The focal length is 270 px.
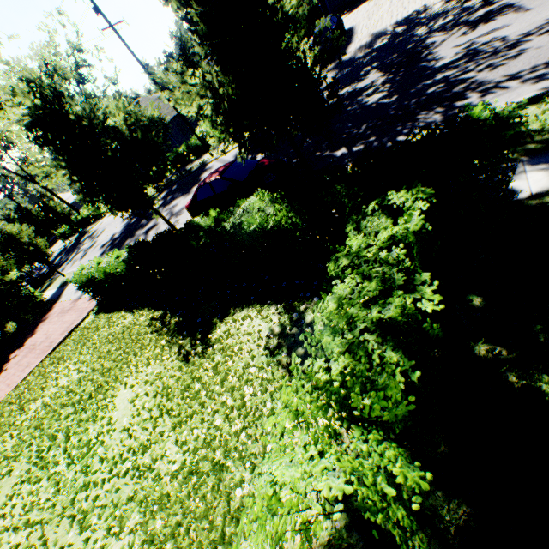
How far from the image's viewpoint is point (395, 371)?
206 cm

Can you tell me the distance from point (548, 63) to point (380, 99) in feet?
16.7

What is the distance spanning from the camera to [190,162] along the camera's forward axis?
85.7 feet

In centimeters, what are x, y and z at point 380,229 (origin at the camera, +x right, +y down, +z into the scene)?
(131, -56, 339)

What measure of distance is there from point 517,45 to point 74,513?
1481 centimetres

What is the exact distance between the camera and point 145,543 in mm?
3654

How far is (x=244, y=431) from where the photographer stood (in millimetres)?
4039

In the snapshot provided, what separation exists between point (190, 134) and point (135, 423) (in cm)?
4234

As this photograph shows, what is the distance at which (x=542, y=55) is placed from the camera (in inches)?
266

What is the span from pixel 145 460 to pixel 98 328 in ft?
26.2

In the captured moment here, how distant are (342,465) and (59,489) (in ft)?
21.3

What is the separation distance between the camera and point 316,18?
47.2 m

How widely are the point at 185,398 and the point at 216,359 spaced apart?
0.88 meters

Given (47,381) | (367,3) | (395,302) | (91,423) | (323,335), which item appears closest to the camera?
(395,302)

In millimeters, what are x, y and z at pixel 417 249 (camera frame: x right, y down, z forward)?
(1636, -290, 3145)

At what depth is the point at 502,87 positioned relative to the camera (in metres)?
6.84

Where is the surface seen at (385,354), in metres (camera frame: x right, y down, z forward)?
(0.90, 0.65, 2.22)

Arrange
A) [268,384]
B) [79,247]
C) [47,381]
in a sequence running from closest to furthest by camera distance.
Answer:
[268,384] < [47,381] < [79,247]

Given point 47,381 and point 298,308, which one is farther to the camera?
point 47,381

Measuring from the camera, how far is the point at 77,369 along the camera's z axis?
908 centimetres

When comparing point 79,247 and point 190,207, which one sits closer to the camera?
point 190,207

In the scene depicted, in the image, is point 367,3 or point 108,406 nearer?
point 108,406

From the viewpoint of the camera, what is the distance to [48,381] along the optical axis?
31.3 feet
